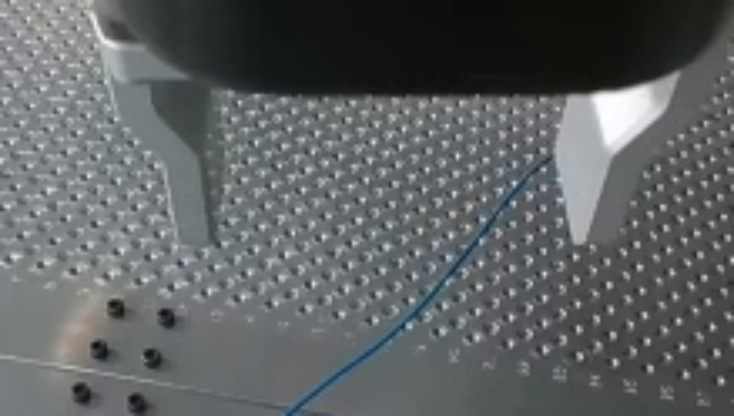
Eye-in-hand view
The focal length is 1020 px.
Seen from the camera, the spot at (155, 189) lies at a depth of 66 cm.
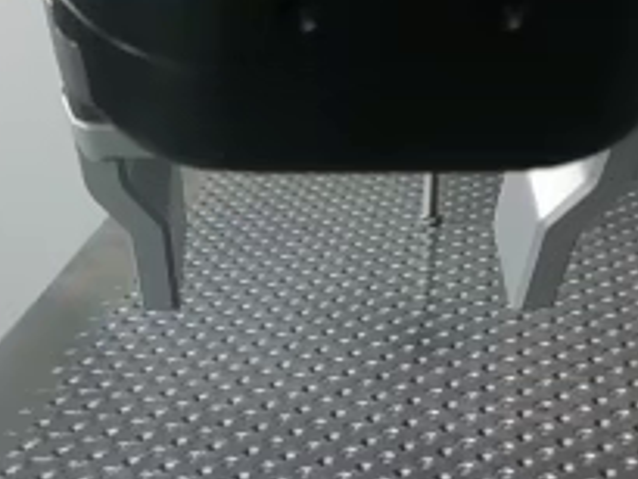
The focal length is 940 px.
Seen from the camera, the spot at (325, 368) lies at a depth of 56 cm.
